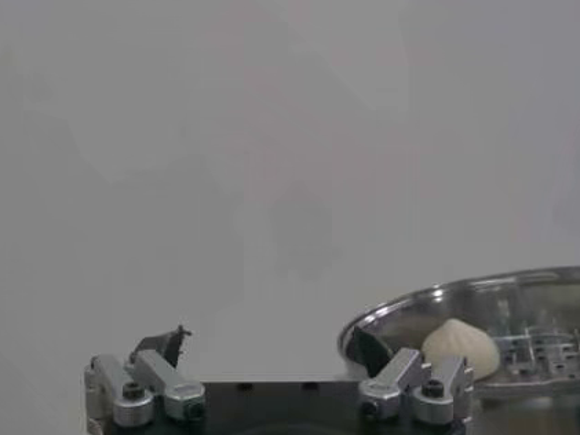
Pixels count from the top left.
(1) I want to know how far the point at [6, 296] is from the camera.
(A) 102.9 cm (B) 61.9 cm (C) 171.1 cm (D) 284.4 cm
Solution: B
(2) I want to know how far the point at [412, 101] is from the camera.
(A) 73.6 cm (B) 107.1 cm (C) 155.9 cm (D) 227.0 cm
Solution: A
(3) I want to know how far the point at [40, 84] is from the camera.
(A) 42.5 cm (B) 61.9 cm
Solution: B
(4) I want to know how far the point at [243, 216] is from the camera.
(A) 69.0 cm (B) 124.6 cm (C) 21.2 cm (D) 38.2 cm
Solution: A
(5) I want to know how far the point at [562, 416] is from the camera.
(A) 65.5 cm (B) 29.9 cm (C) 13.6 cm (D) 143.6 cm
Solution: B
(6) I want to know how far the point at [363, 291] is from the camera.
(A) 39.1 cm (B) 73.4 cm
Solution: B
